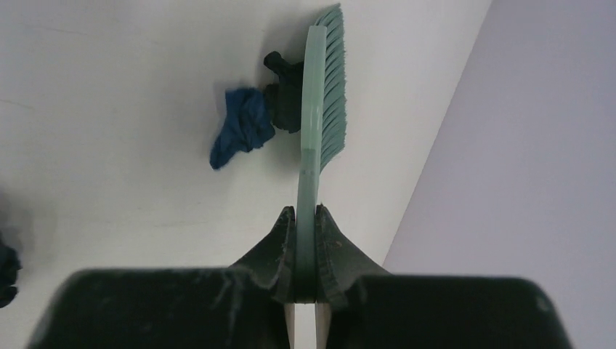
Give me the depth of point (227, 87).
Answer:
187 millimeters
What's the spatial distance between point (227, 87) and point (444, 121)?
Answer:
332 millimeters
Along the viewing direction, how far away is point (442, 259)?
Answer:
431 millimeters
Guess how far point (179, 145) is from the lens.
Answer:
181 millimeters
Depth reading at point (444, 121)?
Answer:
423 millimeters
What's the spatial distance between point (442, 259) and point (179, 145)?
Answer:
384 millimeters
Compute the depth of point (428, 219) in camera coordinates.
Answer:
443 millimeters
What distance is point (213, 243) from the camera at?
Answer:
228 millimeters
